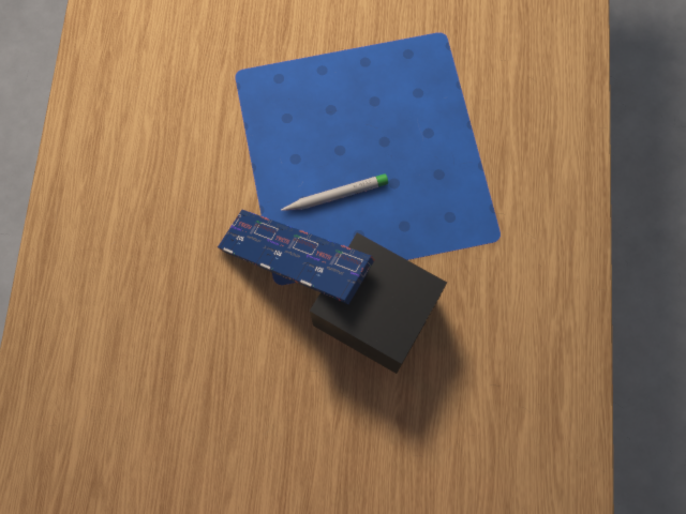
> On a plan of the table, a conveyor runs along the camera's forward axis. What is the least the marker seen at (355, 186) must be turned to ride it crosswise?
17 deg
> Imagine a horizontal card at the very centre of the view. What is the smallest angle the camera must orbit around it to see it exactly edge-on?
75 deg
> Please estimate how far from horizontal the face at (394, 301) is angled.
0 deg
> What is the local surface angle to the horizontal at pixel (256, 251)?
32 deg
